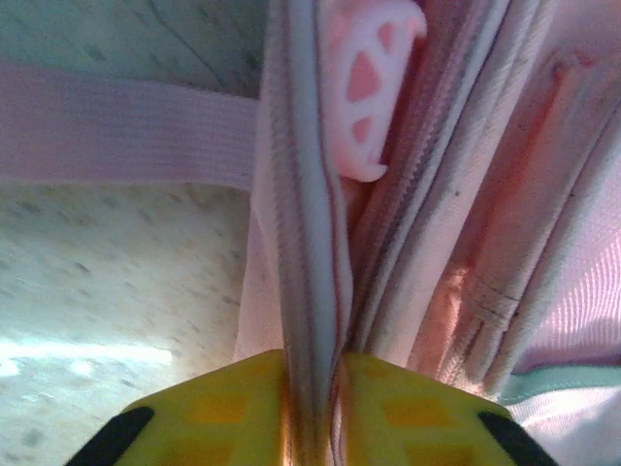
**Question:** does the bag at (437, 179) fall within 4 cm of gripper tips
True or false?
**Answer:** false

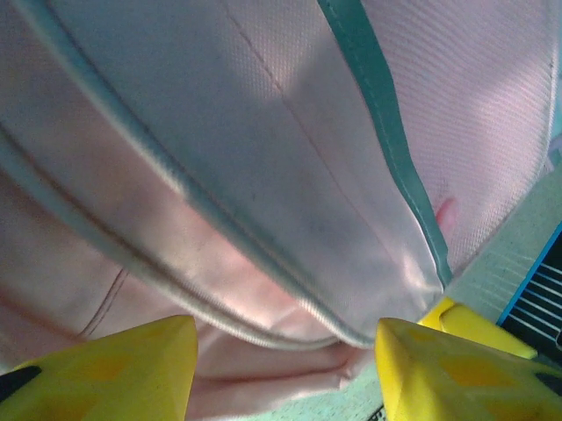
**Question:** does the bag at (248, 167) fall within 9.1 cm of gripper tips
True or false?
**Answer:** true

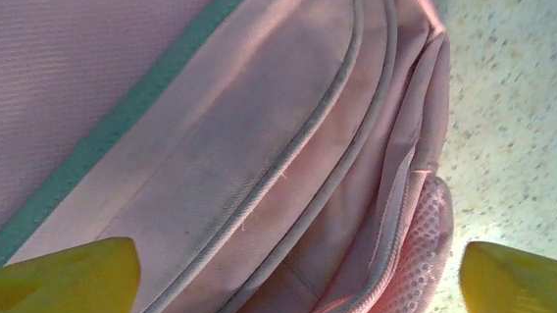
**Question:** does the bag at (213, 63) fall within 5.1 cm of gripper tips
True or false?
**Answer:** false

